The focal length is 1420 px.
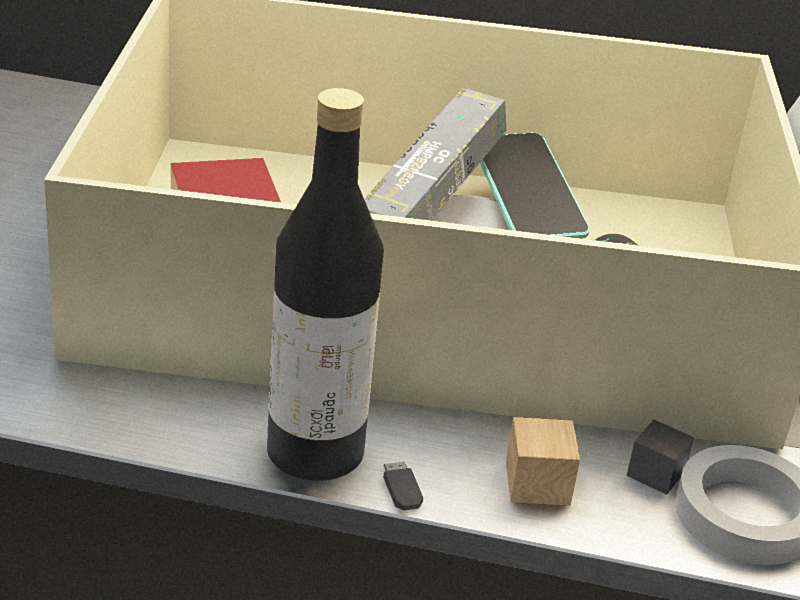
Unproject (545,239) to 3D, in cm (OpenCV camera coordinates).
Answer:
(10.9, -4.5, 106.6)

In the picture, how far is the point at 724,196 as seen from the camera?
147.4 centimetres

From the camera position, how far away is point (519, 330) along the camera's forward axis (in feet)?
3.652

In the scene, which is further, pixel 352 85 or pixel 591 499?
pixel 352 85

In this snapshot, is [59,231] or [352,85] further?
[352,85]

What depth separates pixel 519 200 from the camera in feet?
4.408

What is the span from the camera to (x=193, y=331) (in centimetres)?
114.1

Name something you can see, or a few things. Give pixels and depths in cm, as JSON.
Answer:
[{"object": "bottle", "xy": [325, 308], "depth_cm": 98.6}, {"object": "box", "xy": [440, 158], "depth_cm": 129.8}]

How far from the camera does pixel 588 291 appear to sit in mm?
1088

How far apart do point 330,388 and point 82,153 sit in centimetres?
30.0

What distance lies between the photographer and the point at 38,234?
4.342 feet

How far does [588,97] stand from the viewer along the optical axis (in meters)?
1.425

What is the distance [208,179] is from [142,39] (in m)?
0.142

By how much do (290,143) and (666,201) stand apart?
0.396 metres

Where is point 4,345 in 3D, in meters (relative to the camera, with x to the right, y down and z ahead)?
(-0.328, 0.038, 1.179)

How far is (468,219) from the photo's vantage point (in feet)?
4.506

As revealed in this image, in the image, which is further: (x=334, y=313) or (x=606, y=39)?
(x=606, y=39)

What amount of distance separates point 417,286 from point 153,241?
20.7cm
